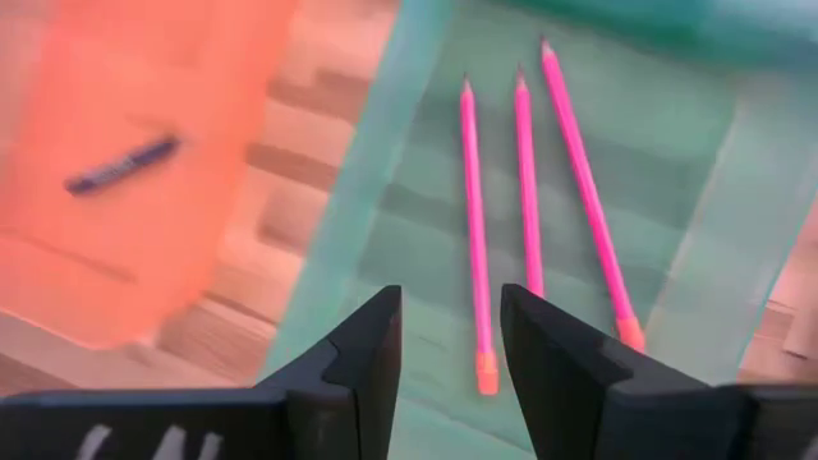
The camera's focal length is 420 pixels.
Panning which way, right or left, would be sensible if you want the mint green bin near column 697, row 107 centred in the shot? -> Right
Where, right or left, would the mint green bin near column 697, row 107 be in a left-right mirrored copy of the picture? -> Left
